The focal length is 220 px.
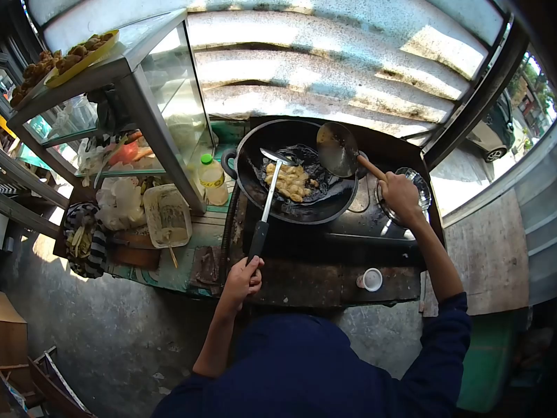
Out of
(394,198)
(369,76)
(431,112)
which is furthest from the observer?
(431,112)

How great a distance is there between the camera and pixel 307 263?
69.1 cm

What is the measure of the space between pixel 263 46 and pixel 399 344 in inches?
76.91

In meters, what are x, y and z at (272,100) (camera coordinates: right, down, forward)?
(-0.012, -0.359, 0.649)

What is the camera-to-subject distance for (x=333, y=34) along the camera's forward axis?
393 mm

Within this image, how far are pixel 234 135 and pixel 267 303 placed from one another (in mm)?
656

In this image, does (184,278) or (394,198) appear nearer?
(394,198)

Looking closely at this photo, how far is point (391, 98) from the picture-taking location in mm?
559

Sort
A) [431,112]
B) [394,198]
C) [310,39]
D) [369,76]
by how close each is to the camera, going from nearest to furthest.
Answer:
[394,198]
[310,39]
[369,76]
[431,112]

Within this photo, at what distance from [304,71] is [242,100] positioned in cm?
23.8

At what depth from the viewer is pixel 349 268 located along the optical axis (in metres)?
0.699

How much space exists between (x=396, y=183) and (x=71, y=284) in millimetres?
2223

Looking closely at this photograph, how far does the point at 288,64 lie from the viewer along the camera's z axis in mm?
508

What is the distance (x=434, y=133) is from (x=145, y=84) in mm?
966

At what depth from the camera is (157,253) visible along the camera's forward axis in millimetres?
650

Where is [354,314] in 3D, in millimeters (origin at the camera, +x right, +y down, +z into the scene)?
(567, 744, 1338)

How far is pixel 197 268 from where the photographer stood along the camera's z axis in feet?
2.071

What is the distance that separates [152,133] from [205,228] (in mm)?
423

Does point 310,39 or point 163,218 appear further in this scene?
point 163,218

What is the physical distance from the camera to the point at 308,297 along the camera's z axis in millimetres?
644

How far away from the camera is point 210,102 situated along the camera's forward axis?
0.633 m

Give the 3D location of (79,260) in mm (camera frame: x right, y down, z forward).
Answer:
(-711, 185, 504)
